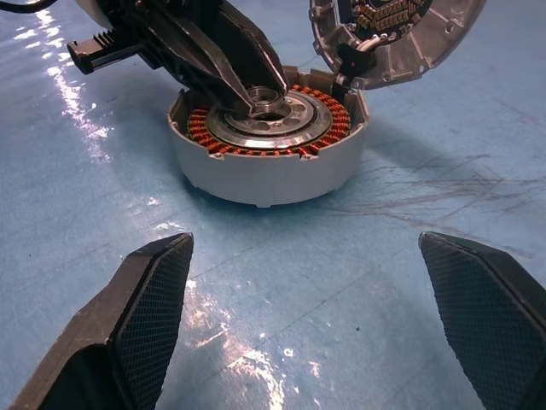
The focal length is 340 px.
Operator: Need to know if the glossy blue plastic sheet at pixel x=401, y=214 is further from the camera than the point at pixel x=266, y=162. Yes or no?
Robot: Yes
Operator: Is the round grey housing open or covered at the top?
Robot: Open at the top
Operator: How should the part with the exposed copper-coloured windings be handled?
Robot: It should be held by its outer casing so that the windings are not scratched or pulled.
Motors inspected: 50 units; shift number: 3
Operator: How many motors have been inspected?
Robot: A total of 50 units have been inspected.
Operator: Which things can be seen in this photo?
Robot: The photo shows a round grey housing with copper-coloured windings, a second gripper, a raised round part with electronics, a shiny blue surface and two dark gripper fingers at the edge.
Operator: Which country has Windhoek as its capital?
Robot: Namibia
